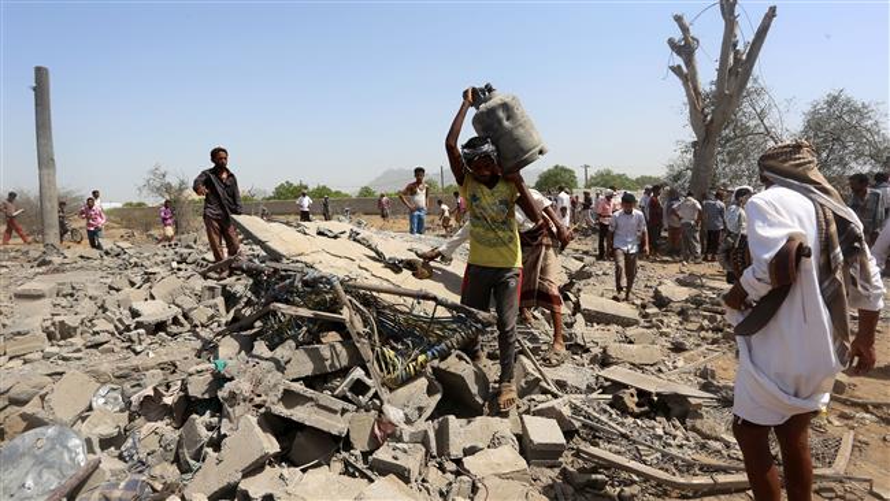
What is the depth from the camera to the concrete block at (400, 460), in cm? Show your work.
Edge pixels: (368, 462), (425, 462)
Real size across the view ≈ 30.8 cm
Apparent size = 425 - 368 = 57 px
Focal length ≈ 570 px
Distance from the camera = focal length * real size / apparent size = 570 * 30.8 / 57 = 308.0 cm
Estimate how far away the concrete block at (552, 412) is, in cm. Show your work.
Edge pixels: (533, 407), (576, 430)
Real size across the view ≈ 32.6 cm
Apparent size = sqrt((576 - 533)^2 + (430 - 407)^2) = 49 px
Distance from the camera = focal length * real size / apparent size = 570 * 32.6 / 49 = 379.2 cm
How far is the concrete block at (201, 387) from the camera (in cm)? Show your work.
Edge pixels: (184, 385), (218, 385)
Real size across the view ≈ 20.5 cm
Apparent size = 218 - 184 = 34 px
Distance from the camera = focal length * real size / apparent size = 570 * 20.5 / 34 = 343.7 cm
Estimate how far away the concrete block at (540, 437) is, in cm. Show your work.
Edge pixels: (543, 416), (543, 465)
Real size across the view ≈ 29.3 cm
Apparent size = 465 - 416 = 49 px
Distance from the camera = focal length * real size / apparent size = 570 * 29.3 / 49 = 340.8 cm
